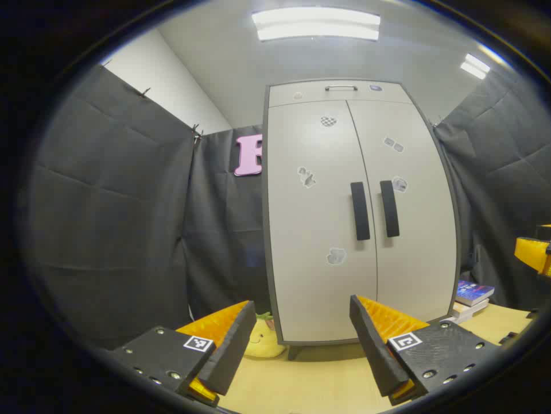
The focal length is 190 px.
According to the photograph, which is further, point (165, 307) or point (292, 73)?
point (292, 73)

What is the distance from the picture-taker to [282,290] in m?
0.42

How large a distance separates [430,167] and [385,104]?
0.903 feet

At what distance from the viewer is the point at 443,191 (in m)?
0.33

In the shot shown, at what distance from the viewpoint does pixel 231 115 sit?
267.9cm

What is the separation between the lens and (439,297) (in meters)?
0.28

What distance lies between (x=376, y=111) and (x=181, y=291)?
1314mm

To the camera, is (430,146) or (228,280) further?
(228,280)

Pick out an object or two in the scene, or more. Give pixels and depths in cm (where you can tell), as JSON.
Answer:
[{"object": "yellow plush toy", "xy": [265, 340], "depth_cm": 45.3}, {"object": "tall pale double-door shoe cabinet", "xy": [360, 218], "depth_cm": 37.1}, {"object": "light wooden floor", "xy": [313, 379]}]

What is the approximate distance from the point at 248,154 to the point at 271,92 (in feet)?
2.05

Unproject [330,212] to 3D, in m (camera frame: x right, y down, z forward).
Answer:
(0.130, 0.015, 0.422)

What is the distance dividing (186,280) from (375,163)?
1.15 meters

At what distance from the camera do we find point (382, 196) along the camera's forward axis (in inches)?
14.28

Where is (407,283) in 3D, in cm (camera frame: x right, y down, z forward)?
(31.9, 21.8, 33.1)

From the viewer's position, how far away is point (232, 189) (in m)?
1.10

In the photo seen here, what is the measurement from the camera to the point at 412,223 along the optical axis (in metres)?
0.35

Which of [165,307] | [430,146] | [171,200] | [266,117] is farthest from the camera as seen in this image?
[171,200]

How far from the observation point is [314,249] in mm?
418
